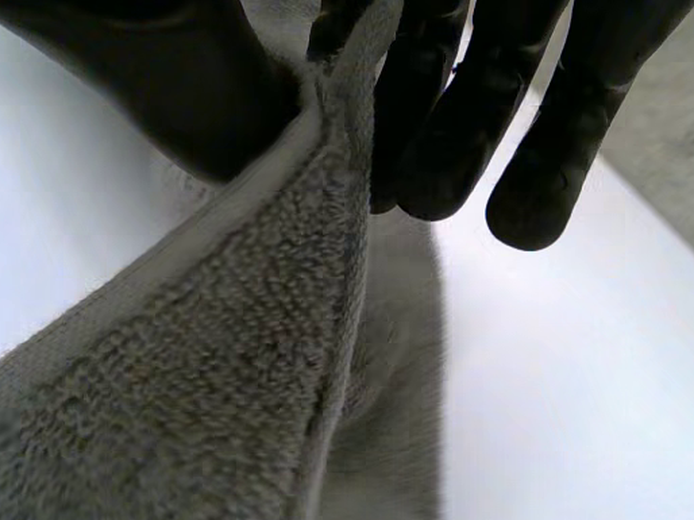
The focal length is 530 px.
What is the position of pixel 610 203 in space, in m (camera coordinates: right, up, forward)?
(0.266, 0.057, 0.526)

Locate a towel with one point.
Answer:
(203, 407)

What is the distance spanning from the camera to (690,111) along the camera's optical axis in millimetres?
516

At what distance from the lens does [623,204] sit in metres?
0.534

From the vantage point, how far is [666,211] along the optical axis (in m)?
0.555

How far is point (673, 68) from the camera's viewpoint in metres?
0.517

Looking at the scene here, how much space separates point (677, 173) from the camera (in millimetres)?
539

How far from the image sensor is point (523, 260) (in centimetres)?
41.5

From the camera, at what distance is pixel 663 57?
521 millimetres

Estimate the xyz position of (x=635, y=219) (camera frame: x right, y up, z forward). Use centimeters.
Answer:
(29.1, 4.1, 52.6)

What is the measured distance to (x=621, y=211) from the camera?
52.6cm
